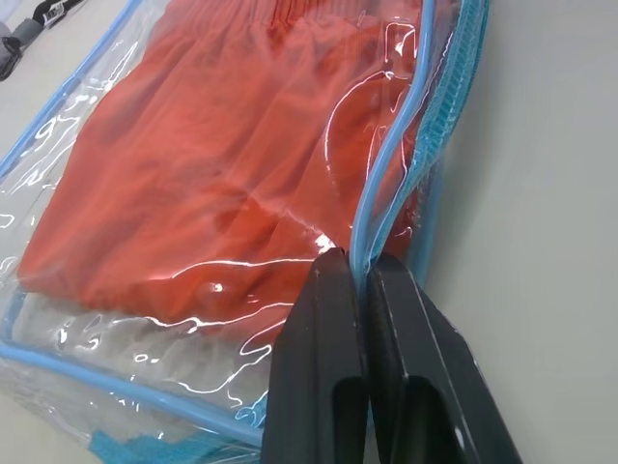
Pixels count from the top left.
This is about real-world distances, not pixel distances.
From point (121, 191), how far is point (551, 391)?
Around 151 millimetres.
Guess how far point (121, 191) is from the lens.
Depth: 148 millimetres.
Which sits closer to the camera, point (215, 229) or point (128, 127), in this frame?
Point (215, 229) is in front.
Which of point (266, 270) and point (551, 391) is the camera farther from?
That's point (266, 270).
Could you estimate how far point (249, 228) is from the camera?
That's 116 millimetres.
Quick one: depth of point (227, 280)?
It's about 110 millimetres away.
